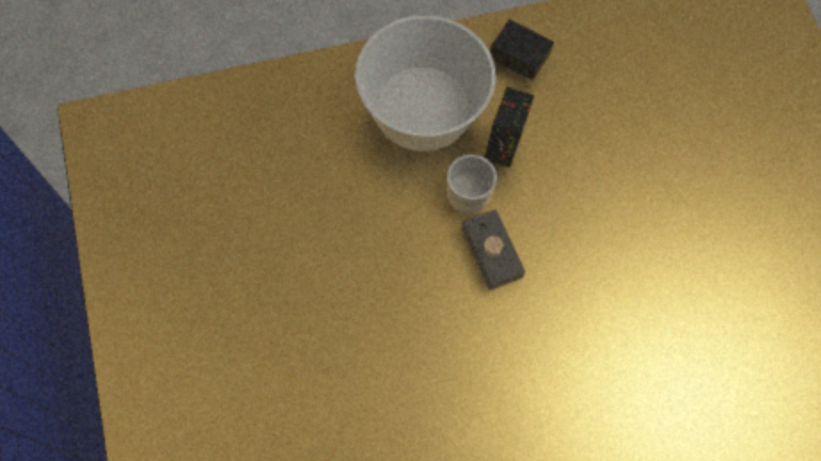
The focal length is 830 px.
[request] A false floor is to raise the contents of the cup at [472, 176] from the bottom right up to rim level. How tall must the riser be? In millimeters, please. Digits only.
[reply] 35
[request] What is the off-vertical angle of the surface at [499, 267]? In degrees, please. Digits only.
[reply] 89
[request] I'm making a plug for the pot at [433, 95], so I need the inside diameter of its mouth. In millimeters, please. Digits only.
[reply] 142
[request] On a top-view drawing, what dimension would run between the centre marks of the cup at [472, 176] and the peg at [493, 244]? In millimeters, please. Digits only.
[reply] 76
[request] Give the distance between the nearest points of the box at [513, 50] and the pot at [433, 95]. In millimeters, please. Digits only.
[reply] 39
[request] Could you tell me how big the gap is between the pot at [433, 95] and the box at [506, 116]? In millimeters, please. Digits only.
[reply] 11
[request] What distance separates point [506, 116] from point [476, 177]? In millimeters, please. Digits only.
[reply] 84
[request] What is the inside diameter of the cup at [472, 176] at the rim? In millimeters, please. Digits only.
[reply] 47
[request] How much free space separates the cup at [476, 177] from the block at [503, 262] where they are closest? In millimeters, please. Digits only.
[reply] 10
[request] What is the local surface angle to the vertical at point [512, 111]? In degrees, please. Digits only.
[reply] 90
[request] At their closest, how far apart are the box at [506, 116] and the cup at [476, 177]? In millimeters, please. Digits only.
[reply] 20
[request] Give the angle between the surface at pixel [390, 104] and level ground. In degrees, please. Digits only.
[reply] 0
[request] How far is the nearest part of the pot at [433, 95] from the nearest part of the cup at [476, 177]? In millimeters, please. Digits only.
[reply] 25
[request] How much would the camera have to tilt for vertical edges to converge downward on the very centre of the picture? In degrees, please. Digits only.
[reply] 23
